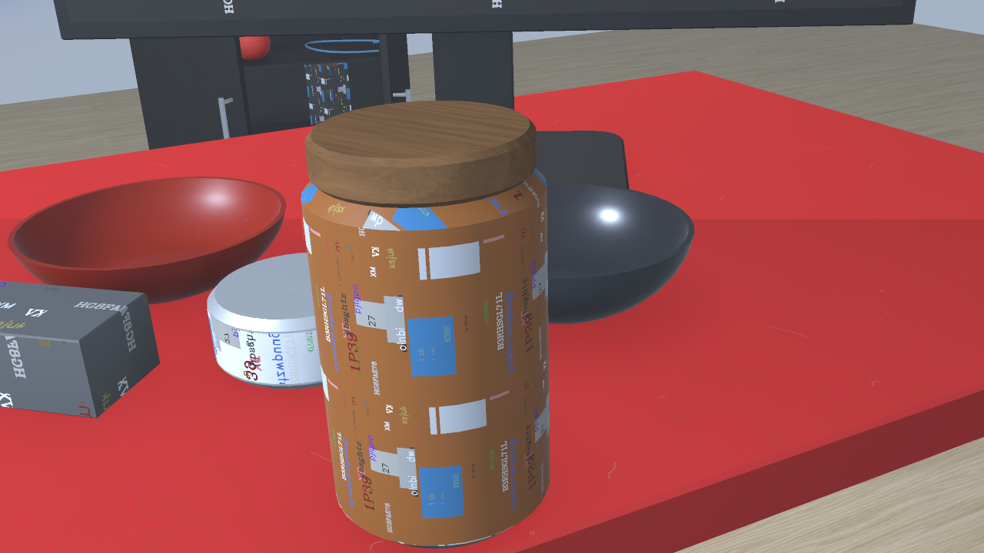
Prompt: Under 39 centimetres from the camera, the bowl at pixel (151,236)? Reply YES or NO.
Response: NO

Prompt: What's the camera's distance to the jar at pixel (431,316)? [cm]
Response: 29.0 centimetres

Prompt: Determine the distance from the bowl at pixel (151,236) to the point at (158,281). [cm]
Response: 12.0 centimetres

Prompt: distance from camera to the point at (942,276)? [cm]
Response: 52.3 centimetres

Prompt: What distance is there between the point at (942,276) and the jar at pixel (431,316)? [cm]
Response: 35.0 centimetres

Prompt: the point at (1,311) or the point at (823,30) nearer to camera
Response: The point at (1,311)

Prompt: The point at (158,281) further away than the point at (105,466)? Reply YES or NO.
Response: YES

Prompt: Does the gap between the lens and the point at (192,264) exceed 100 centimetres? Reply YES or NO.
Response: NO

